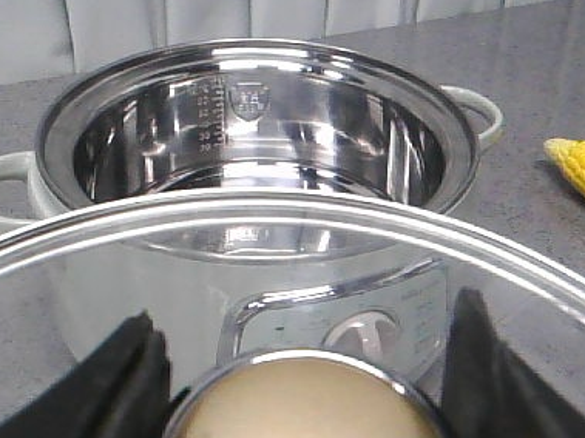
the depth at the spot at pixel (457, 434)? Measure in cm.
10.5 cm

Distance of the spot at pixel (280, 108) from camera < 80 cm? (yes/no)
yes

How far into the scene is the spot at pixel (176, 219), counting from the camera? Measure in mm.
198 mm

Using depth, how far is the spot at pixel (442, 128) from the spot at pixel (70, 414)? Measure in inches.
14.4 in

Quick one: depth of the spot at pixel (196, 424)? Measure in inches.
3.9 in

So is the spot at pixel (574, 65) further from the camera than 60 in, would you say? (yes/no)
no

